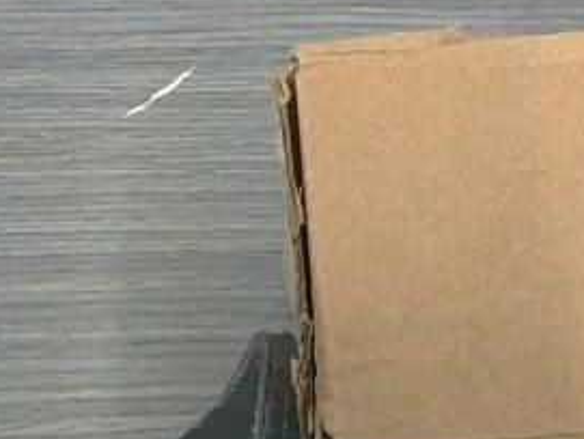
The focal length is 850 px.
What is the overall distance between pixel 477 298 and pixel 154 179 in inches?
6.29

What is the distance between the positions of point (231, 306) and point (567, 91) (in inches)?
5.39

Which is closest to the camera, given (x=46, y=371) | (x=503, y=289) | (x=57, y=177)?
(x=503, y=289)

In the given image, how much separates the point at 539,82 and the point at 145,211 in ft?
0.49

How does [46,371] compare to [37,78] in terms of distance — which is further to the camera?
[37,78]

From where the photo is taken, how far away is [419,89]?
0.11 meters

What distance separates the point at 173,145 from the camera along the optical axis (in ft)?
0.81

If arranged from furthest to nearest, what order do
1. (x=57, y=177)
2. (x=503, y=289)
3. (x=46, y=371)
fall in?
(x=57, y=177) > (x=46, y=371) > (x=503, y=289)

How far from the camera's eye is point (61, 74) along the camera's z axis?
0.847 ft

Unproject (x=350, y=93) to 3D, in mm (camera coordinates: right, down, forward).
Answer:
(8, -16, 112)

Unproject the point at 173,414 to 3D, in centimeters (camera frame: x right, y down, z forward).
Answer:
(-3.0, 5.0, 21.7)

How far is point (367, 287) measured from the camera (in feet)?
0.33

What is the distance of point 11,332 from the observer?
0.23 metres

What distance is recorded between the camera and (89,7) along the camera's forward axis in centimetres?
26.7

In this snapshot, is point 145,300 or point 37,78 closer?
point 145,300

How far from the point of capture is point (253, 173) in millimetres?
242

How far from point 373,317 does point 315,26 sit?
178 millimetres

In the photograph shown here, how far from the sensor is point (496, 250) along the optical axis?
99mm

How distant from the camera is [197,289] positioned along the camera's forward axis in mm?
230

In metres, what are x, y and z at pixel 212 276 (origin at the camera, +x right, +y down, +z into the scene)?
(-0.021, 0.016, 0.231)

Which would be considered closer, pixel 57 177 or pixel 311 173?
pixel 311 173

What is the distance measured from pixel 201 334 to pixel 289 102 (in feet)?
0.39
